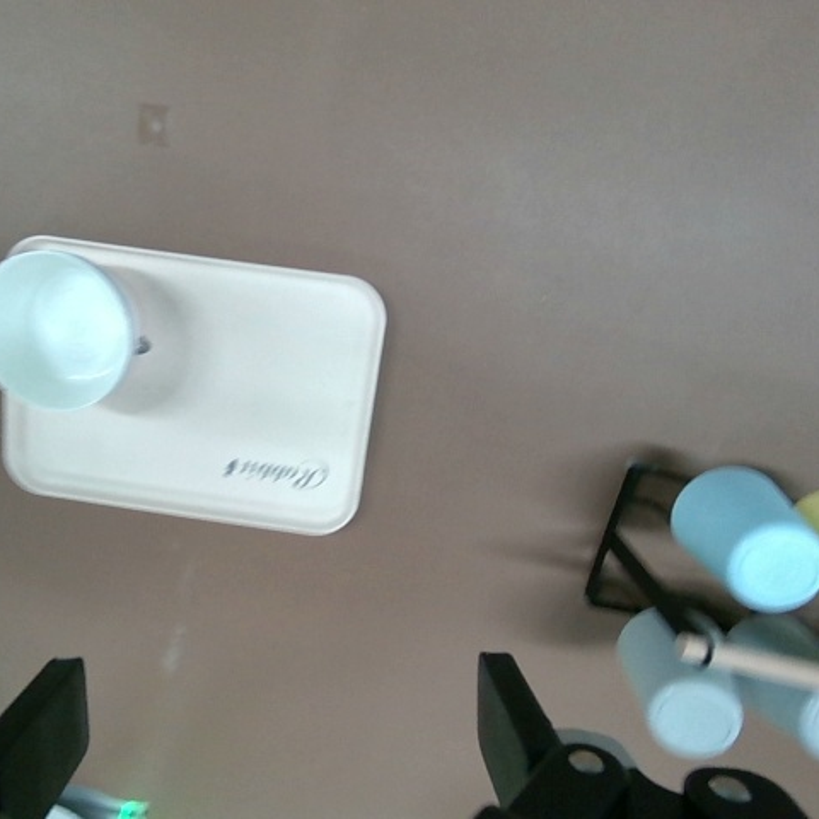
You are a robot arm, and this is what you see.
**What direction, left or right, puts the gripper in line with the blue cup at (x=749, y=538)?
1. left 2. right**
2

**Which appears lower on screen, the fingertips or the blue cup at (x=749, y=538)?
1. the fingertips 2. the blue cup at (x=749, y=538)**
1

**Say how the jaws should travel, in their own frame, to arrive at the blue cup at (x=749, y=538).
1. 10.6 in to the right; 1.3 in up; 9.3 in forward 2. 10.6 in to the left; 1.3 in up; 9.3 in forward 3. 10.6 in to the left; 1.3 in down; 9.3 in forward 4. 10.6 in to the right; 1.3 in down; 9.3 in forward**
4

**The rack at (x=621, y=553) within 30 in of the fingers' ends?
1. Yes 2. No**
1

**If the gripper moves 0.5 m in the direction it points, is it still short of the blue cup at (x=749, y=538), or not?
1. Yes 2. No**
2

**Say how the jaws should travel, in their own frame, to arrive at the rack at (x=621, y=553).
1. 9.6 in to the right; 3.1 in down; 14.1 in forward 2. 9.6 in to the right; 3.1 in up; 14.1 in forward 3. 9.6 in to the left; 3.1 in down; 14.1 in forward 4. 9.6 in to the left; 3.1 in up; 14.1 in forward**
1

